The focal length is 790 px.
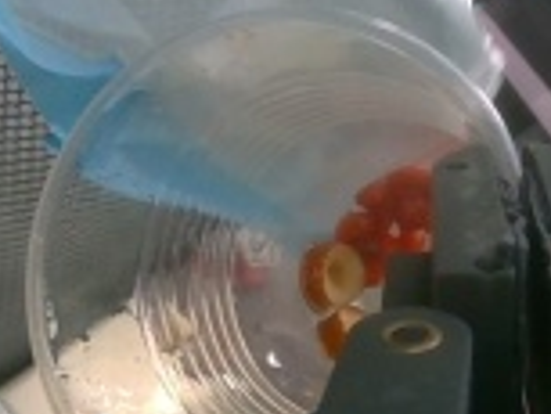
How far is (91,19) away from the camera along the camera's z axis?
17.5 centimetres

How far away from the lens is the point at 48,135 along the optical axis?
0.224 m

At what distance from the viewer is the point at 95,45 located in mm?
176

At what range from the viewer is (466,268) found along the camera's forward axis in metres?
0.079

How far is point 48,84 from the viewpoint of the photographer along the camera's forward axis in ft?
0.570

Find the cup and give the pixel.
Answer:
(214, 264)

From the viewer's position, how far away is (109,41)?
17.6cm

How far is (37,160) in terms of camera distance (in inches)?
9.06

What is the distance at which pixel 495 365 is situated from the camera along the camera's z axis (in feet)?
0.257
